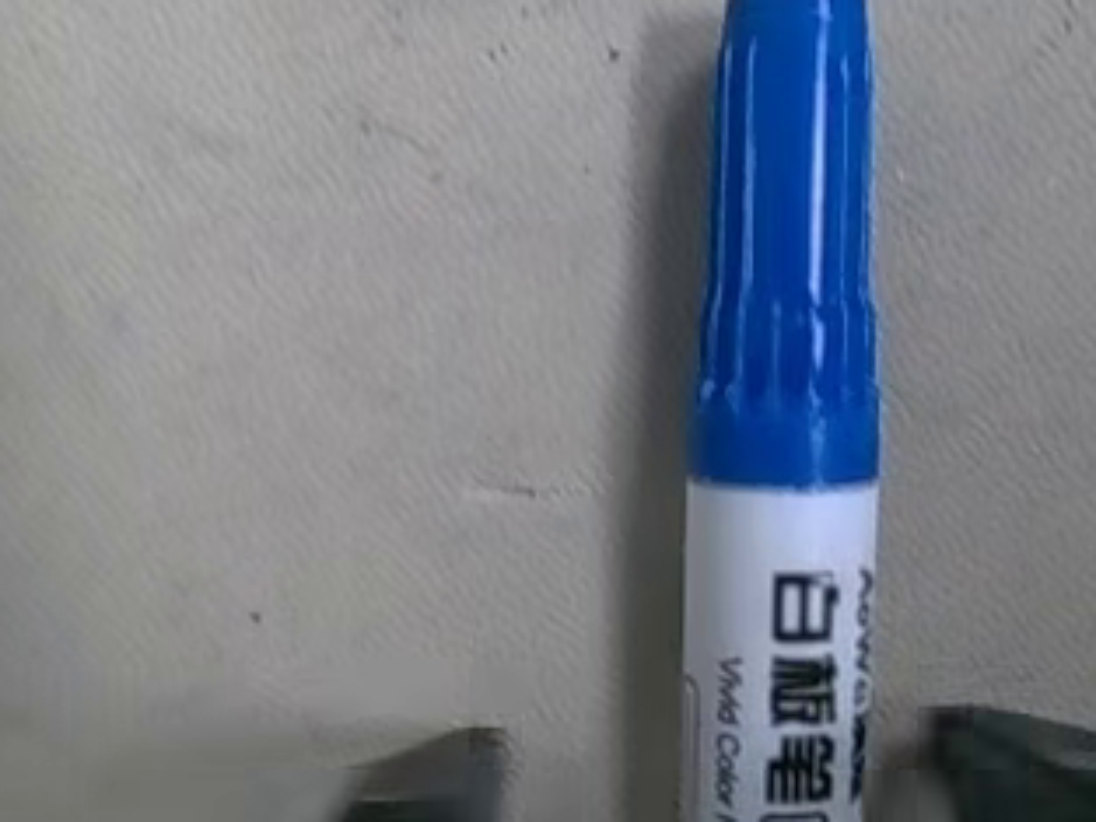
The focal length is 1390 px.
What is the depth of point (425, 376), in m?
0.10
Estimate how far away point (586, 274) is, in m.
0.10
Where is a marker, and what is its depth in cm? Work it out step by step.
Position in the image: (779, 550)
Opposite edges: (685, 707), (867, 713)
Apparent span = √((867 − 685)² + (713 − 707)²) = 182 px
Real span ≈ 1.3 cm
Distance from the camera = focal length × real span ÷ apparent span = 1390 × 1.3 ÷ 182 = 9.9 cm
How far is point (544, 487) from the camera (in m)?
0.10
